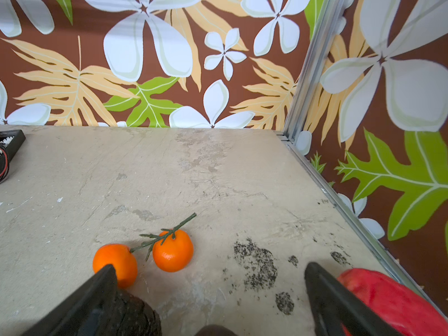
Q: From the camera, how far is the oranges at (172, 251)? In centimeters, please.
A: Somewhere near 18.8 cm.
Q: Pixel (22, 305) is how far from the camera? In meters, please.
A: Roughly 0.157 m from the viewpoint.
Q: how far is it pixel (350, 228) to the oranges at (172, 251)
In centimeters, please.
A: Best guess: 24.8 cm.
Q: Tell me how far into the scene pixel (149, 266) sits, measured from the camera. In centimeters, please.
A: 20.0 cm from the camera.
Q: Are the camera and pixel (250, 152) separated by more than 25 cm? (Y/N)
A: Y
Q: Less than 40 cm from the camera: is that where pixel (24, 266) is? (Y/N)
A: Y
